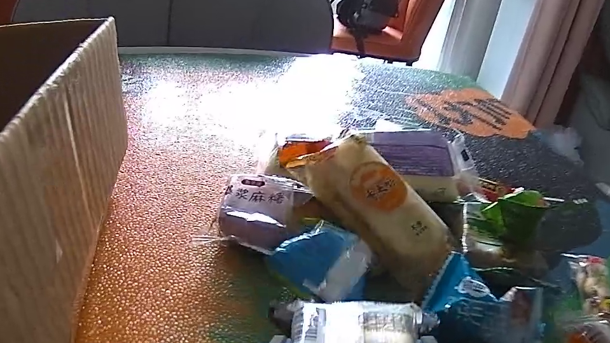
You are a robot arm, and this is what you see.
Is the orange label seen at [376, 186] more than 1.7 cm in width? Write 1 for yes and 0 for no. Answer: 1
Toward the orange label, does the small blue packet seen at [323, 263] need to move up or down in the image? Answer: Up.
